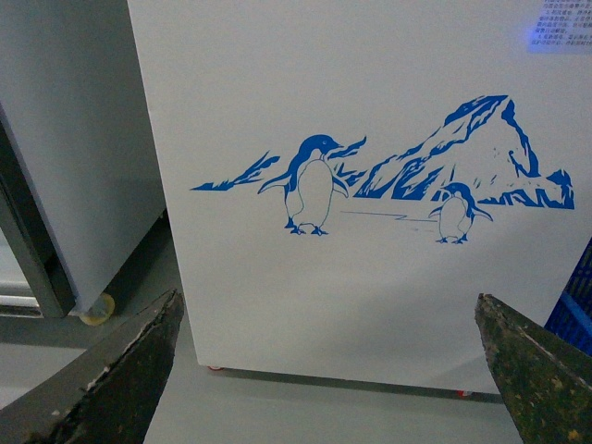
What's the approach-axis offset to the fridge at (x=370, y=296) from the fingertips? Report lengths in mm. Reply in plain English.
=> 308 mm forward.
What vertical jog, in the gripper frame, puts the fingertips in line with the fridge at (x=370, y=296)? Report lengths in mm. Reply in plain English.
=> Go 261 mm down.
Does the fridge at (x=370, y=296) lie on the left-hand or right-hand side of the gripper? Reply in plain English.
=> Right for the fridge at (x=370, y=296).
